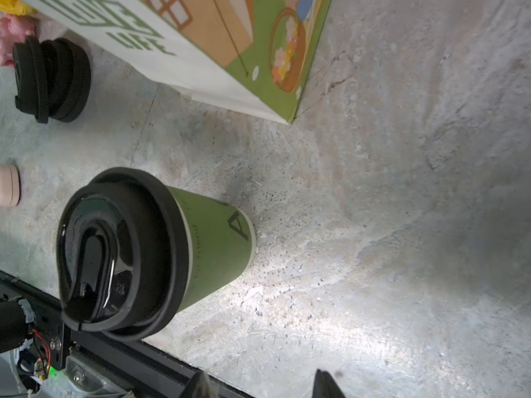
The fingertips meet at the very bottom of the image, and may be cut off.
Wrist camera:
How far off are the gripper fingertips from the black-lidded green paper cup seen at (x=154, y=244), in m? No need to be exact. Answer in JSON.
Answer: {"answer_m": 0.08}
